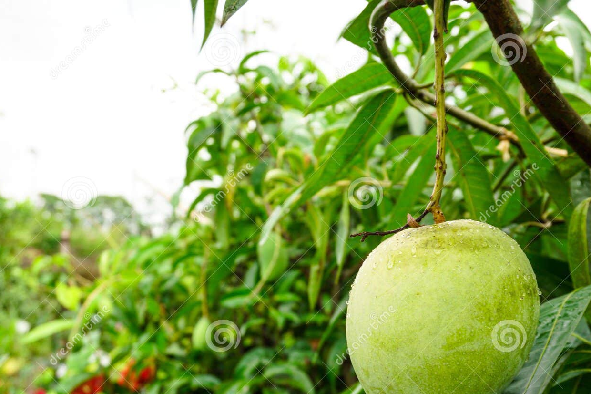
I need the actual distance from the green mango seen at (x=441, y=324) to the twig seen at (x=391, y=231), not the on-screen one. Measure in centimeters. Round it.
~6 cm.
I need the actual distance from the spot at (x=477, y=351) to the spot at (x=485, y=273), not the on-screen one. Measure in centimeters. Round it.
~4 cm.
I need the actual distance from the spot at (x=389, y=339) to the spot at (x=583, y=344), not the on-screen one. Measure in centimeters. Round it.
~17 cm.
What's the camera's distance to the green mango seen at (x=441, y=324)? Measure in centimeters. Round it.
~33 cm.
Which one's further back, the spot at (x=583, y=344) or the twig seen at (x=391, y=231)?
The spot at (x=583, y=344).
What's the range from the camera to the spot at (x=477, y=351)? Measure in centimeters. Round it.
~33 cm.
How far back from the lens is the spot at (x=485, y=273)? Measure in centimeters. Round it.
~34 cm.
